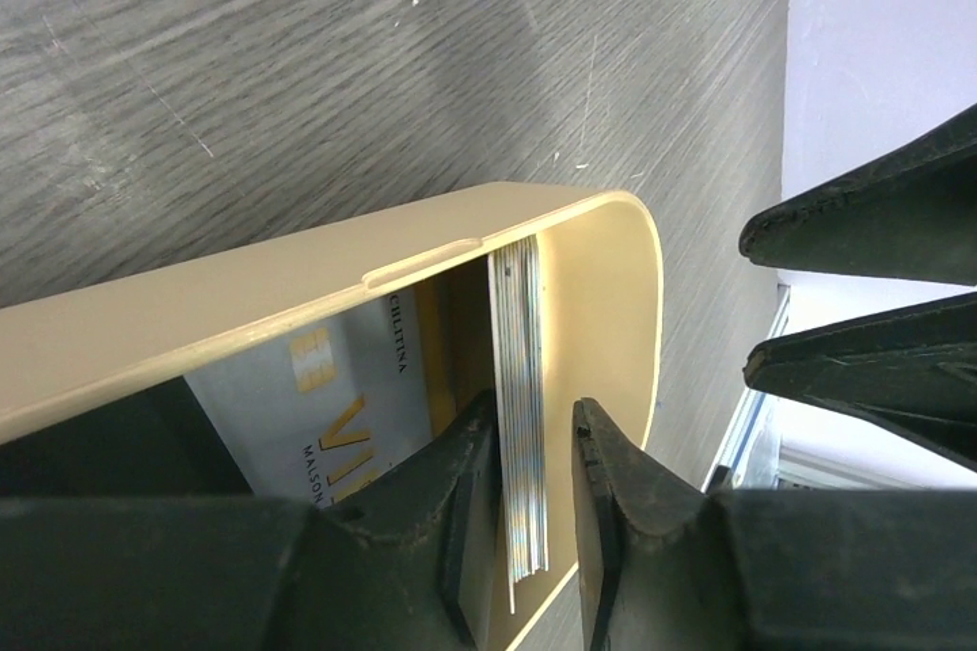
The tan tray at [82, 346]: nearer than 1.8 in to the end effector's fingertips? no
